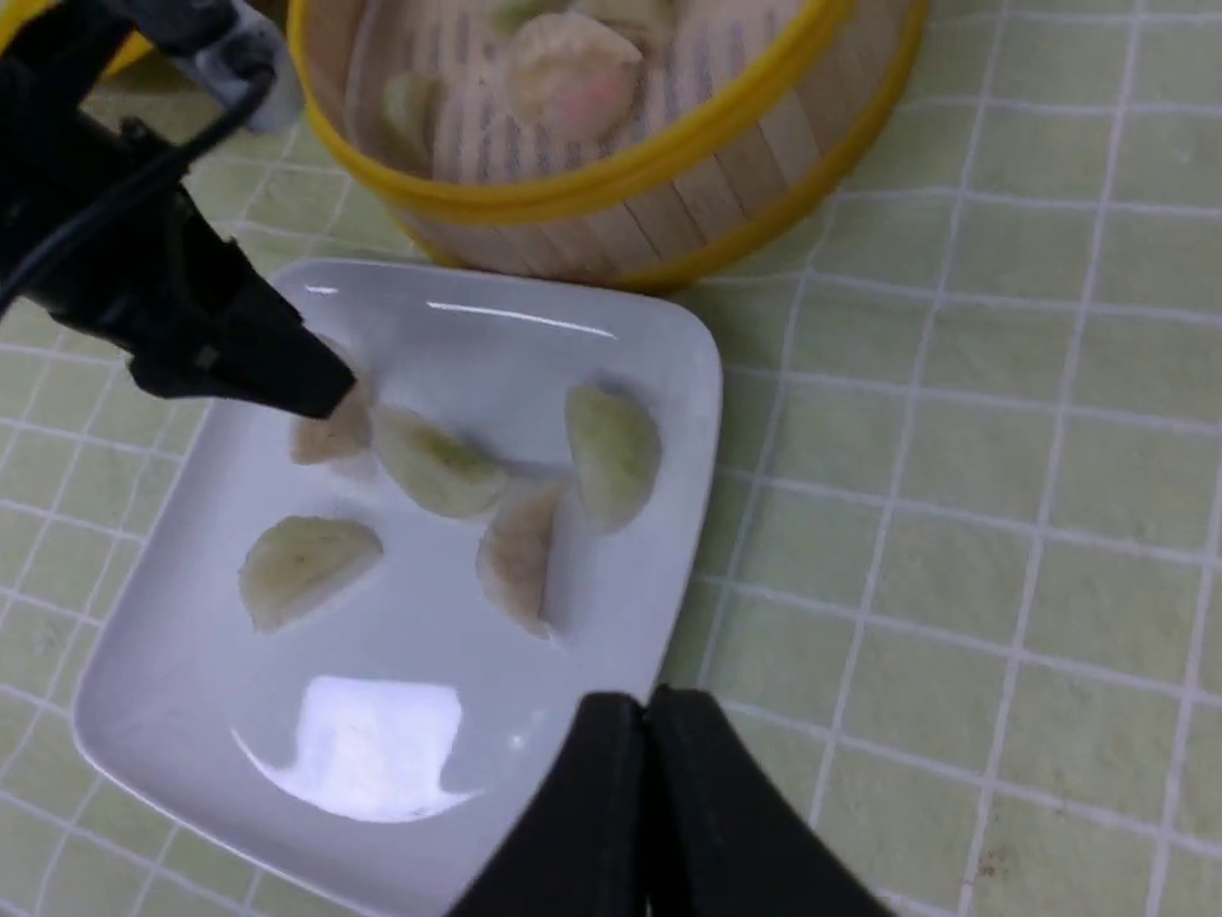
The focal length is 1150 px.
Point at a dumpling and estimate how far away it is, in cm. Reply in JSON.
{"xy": [313, 552], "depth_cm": 45.0}
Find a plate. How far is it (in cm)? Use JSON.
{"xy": [343, 743], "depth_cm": 43.0}
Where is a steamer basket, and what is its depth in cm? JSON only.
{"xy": [630, 218], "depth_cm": 41.2}
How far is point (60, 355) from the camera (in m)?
0.603
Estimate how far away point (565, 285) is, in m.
0.452
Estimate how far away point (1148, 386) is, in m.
0.362
